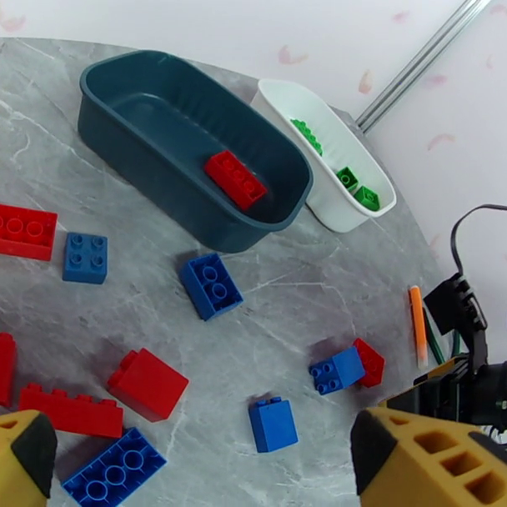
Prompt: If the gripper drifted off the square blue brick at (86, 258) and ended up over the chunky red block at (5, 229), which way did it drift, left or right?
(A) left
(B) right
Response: (A)

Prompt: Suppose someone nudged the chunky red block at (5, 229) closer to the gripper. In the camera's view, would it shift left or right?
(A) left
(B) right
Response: (B)

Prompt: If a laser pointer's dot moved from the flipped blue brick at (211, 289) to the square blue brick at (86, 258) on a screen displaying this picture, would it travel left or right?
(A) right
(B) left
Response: (B)

